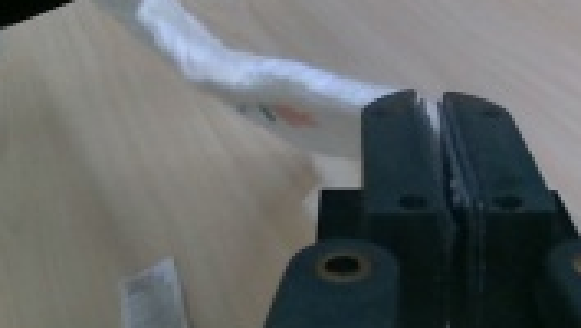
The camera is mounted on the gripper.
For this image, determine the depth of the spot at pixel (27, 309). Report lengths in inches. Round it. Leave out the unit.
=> 14
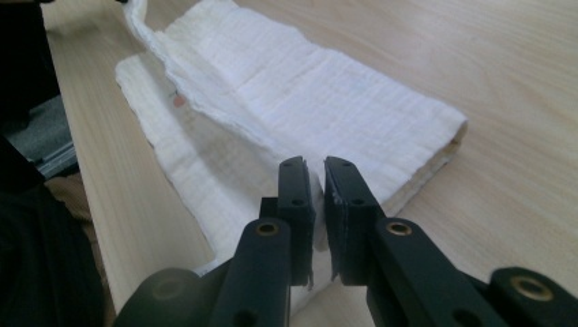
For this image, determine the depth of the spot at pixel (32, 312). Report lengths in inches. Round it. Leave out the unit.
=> 8
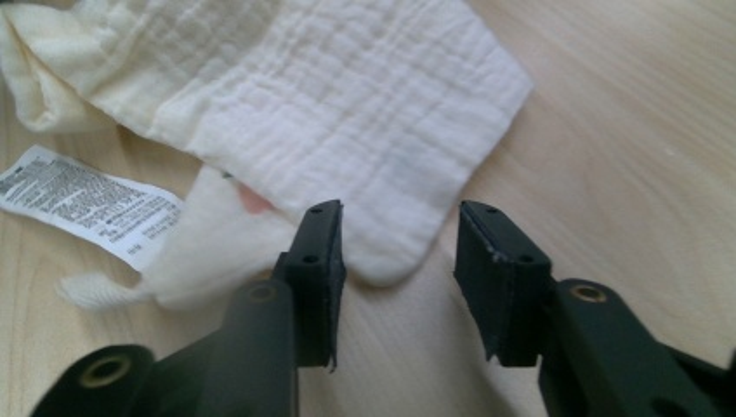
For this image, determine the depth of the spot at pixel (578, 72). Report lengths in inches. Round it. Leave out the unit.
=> 6
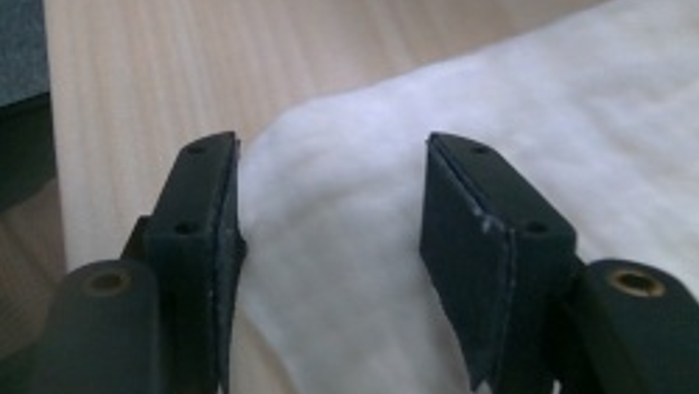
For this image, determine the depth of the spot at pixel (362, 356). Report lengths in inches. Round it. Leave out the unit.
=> 5
